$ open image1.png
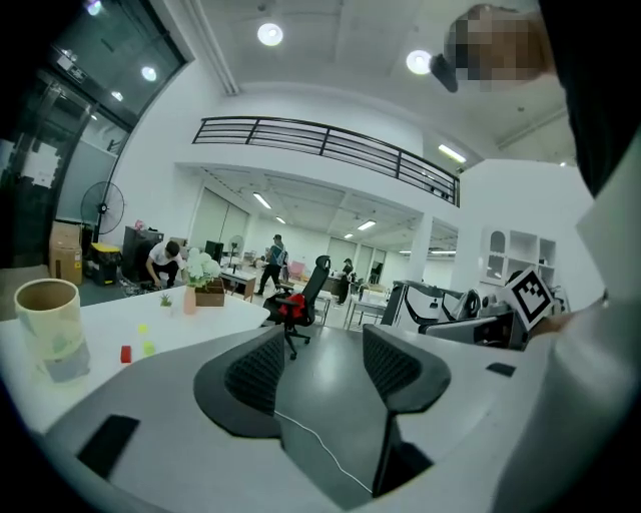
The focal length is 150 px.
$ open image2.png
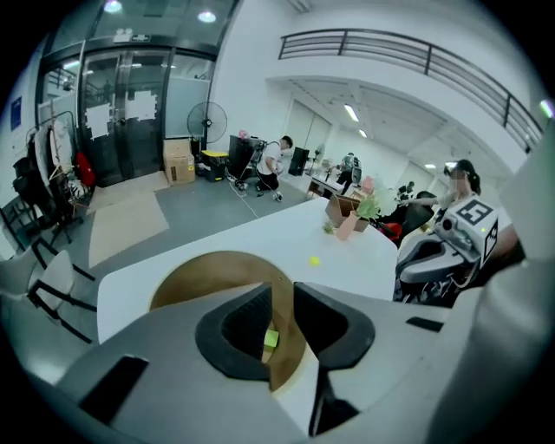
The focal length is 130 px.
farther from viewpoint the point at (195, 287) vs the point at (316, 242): The point at (316, 242)
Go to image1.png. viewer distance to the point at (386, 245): 5.35 m
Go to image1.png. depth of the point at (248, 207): 5.59 m
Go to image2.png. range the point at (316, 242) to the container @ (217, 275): 0.40 m
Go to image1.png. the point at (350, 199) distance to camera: 3.36 m
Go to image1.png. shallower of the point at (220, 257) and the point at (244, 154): The point at (244, 154)
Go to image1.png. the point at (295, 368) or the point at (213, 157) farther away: The point at (213, 157)
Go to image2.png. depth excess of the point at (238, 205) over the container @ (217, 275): 1.75 m
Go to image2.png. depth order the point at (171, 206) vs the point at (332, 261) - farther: The point at (171, 206)
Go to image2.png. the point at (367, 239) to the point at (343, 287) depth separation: 0.25 m
